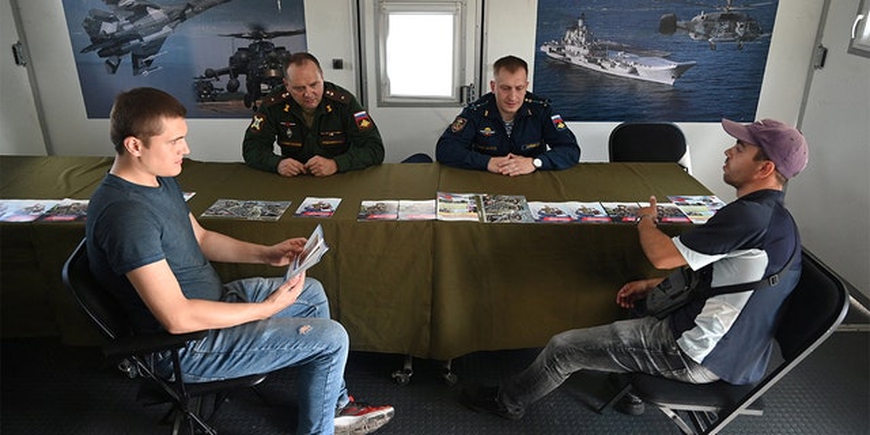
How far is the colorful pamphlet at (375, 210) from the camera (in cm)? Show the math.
Endpoints: (359, 210), (398, 210)
Real size: about 15.4 cm
Apparent size = 398 - 359 = 39 px
Focal length: about 550 px
Depth = focal length * real size / apparent size = 550 * 15.4 / 39 = 217.2 cm
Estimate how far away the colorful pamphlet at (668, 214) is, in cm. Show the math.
Endpoints: (639, 207), (691, 221)
Real size: about 21.1 cm
Apparent size = sqrt((691 - 639)^2 + (221 - 207)^2) = 54 px
Depth = focal length * real size / apparent size = 550 * 21.1 / 54 = 214.9 cm
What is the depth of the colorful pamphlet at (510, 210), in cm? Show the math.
Endpoints: (481, 209), (530, 209)
Real size: about 19.4 cm
Apparent size = 530 - 481 = 49 px
Depth = focal length * real size / apparent size = 550 * 19.4 / 49 = 217.8 cm
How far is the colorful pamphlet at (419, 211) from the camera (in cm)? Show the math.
Endpoints: (398, 210), (436, 209)
Real size: about 15.1 cm
Apparent size = sqrt((436 - 398)^2 + (210 - 209)^2) = 38 px
Depth = focal length * real size / apparent size = 550 * 15.1 / 38 = 218.6 cm
